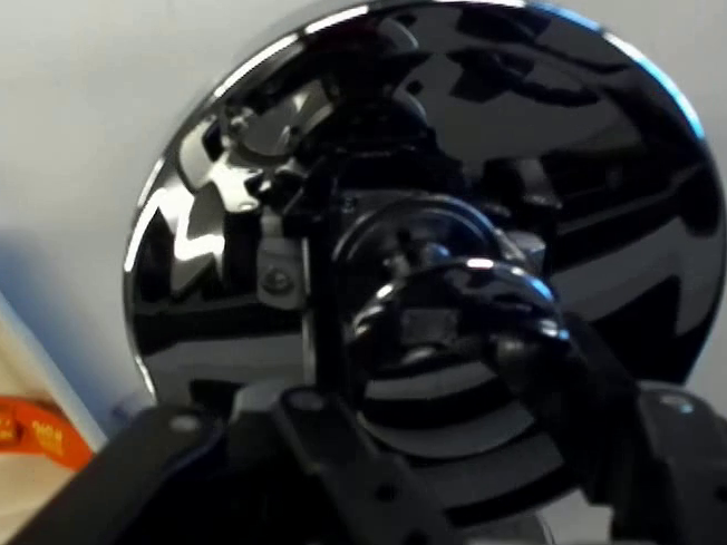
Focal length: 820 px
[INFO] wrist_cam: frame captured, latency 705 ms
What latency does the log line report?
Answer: The log line reports a latency of 705 ms.
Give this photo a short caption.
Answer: Gripper over a glossy round object
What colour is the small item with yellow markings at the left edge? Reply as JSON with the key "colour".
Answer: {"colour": "orange"}
I want to know how far the spot at <608, 166> is from the camera.
Answer: It's 16.9 centimeters away.
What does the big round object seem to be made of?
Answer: Shiny metal or glass
